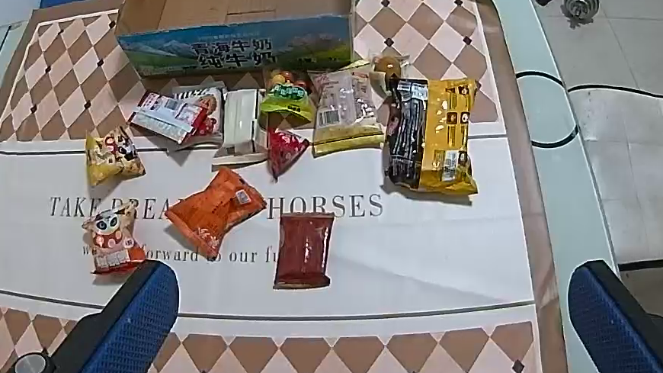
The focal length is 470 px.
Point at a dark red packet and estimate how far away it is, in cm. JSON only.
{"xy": [305, 249], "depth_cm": 55.6}
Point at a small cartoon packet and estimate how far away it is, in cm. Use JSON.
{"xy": [112, 241], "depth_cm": 52.1}
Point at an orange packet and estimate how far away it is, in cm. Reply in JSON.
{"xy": [215, 210], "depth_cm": 55.5}
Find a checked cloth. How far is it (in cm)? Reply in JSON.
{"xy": [347, 359], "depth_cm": 50.2}
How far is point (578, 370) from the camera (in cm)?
48.6
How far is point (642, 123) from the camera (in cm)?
100.8
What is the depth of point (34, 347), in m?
0.469
